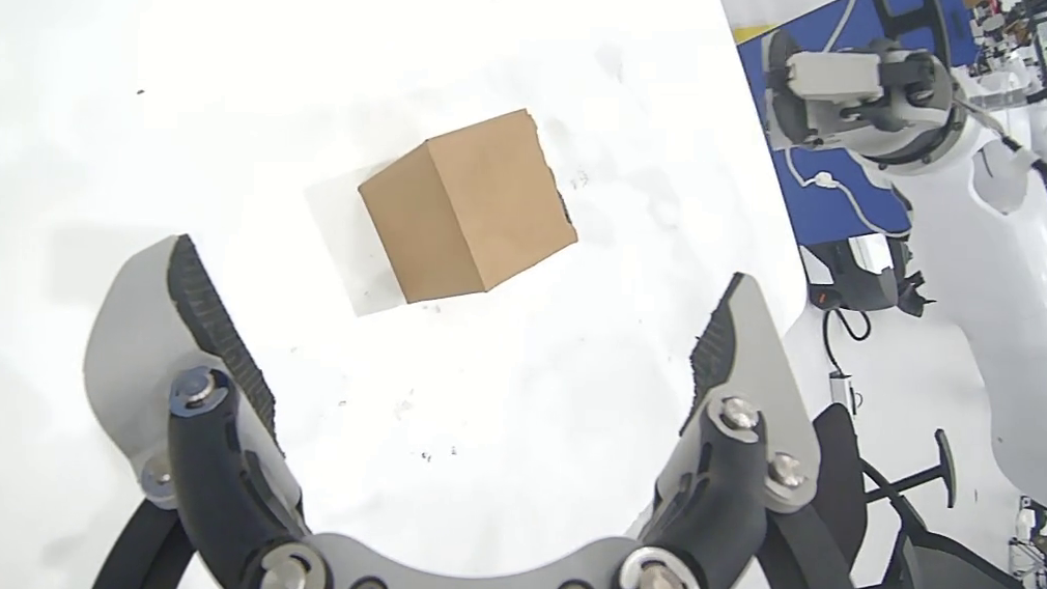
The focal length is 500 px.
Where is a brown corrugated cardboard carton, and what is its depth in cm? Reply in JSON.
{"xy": [465, 212], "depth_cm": 24.9}
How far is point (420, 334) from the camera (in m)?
0.314
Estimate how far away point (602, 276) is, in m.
0.431
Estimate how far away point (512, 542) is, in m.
0.334
